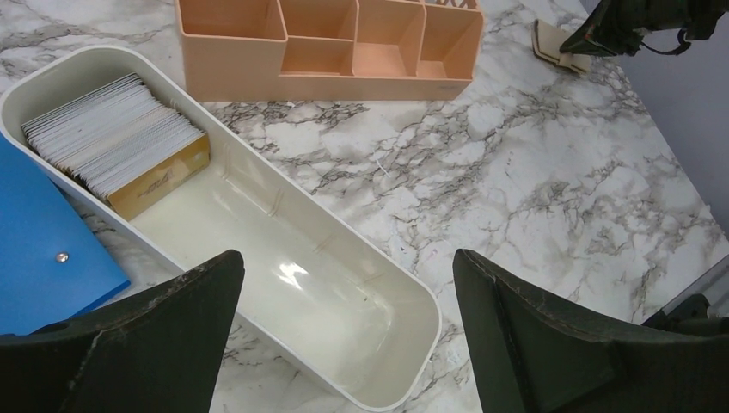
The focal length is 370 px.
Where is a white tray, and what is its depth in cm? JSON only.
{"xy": [338, 307], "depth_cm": 34.7}
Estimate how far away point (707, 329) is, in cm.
45.9
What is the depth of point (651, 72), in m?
0.684
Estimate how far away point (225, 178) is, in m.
0.343
